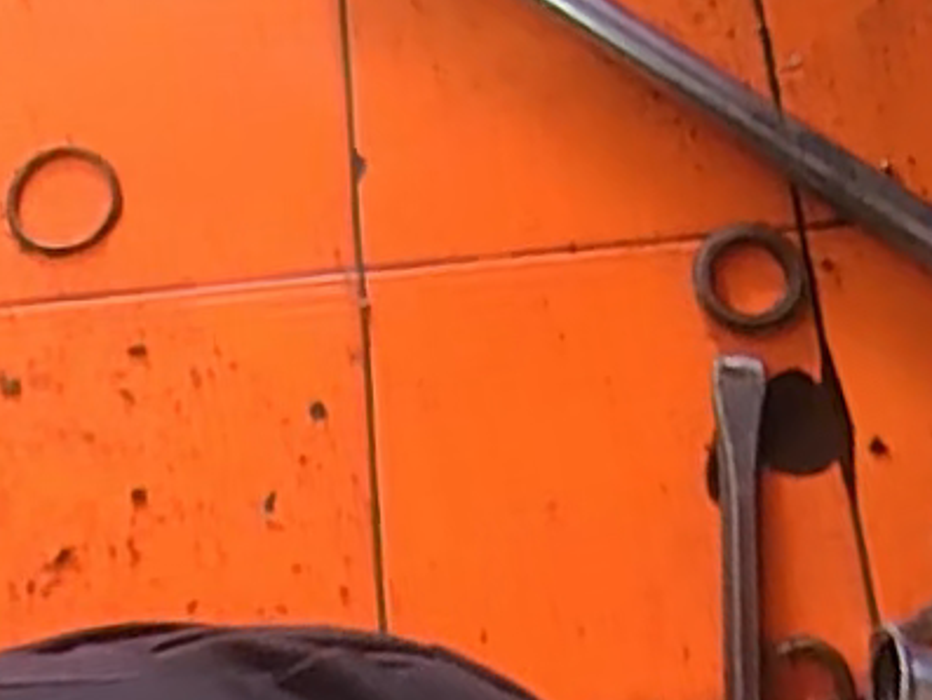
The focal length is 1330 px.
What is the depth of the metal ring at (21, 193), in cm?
61.9
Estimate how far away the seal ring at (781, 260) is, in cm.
59.3
